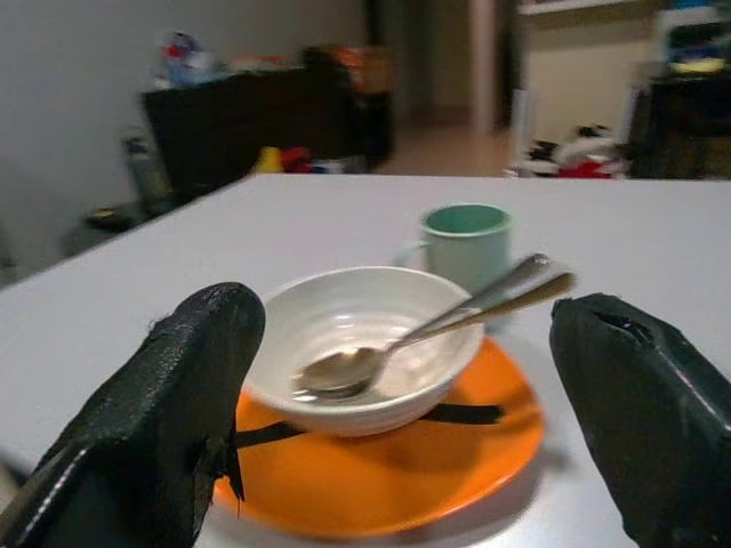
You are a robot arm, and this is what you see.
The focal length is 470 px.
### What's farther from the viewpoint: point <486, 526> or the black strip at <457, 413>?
black strip at <457, 413>

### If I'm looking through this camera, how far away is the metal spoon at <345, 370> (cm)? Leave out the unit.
30.8

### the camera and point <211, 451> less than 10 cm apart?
Yes.

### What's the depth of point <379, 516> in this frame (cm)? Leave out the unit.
23.8

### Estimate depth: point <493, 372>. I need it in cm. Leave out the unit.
32.3

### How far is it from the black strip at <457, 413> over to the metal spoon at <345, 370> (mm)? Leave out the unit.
77

